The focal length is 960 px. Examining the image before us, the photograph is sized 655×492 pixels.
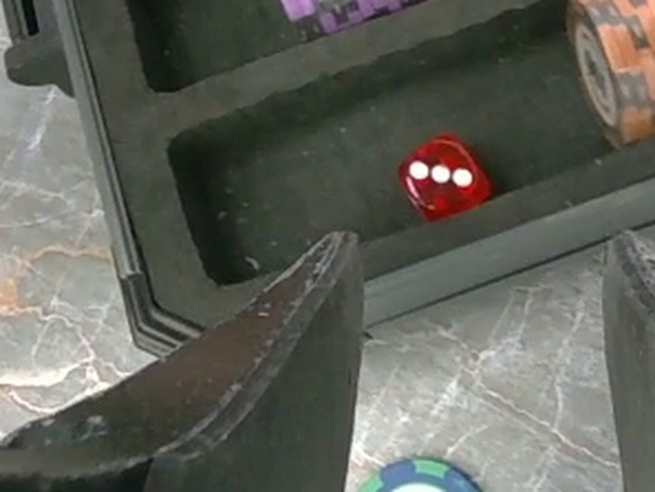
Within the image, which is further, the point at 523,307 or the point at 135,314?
the point at 523,307

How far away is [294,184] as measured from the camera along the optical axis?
0.836ft

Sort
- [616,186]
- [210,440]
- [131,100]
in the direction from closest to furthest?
[210,440], [616,186], [131,100]

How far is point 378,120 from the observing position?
0.830 feet

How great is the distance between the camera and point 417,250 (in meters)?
0.22

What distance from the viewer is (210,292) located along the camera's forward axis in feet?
0.76

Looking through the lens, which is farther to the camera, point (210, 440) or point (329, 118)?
point (329, 118)

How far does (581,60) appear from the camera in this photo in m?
0.23

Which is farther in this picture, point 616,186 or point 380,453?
point 380,453

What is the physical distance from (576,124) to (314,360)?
0.16 meters

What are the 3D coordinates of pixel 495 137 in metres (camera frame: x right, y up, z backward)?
(0.044, 0.028, -0.246)

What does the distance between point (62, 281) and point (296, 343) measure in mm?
223

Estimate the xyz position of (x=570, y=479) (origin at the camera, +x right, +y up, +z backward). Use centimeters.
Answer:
(6.7, -6.4, -26.1)

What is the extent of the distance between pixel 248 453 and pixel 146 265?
0.16 meters

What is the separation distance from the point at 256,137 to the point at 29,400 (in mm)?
113

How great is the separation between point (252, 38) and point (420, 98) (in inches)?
1.95

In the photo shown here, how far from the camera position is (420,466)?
270 mm

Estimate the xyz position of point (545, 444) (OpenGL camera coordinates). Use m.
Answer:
(0.061, -0.055, -0.265)

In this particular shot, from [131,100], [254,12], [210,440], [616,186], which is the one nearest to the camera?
[210,440]

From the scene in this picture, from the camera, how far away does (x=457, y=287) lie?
0.780ft

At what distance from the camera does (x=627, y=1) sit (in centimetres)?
20.8

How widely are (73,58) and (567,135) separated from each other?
127 mm

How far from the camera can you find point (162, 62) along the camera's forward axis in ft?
0.85
